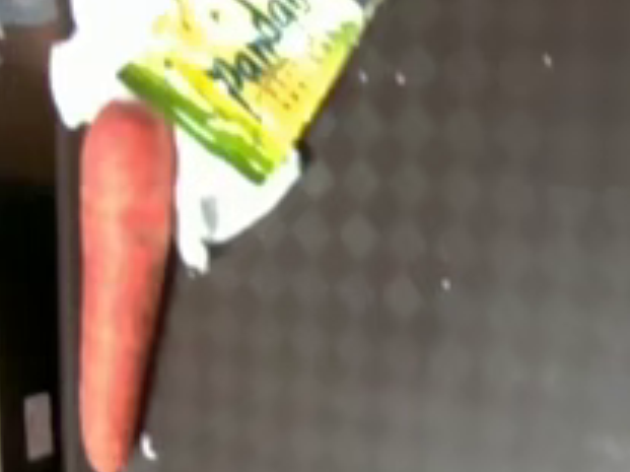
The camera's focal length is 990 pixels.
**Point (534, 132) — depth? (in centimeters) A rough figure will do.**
28 centimeters or so.

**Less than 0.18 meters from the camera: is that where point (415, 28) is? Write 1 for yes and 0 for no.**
0

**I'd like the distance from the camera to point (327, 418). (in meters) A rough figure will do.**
Roughly 0.33 meters.

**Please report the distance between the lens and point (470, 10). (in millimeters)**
About 294 millimeters.

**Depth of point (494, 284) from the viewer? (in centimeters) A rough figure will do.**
Its depth is about 29 centimeters.

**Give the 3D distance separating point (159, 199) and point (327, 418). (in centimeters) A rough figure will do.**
approx 9 centimeters

